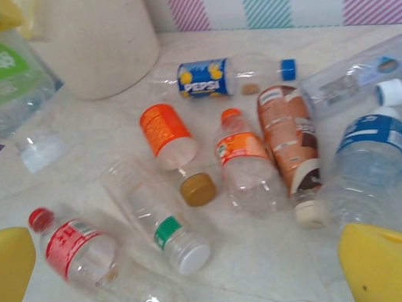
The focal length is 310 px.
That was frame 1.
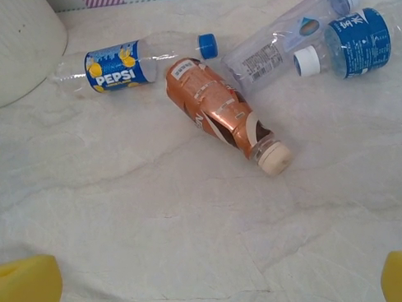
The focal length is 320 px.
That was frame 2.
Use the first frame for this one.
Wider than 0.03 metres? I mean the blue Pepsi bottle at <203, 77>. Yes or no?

Yes.

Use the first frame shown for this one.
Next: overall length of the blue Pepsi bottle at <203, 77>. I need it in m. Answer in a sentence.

The physical length of the blue Pepsi bottle at <203, 77> comes to roughly 0.23 metres.

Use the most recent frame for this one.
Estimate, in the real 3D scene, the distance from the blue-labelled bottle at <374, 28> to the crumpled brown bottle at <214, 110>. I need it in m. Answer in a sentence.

The crumpled brown bottle at <214, 110> lies at a distance from the blue-labelled bottle at <374, 28> of about 0.18 metres.

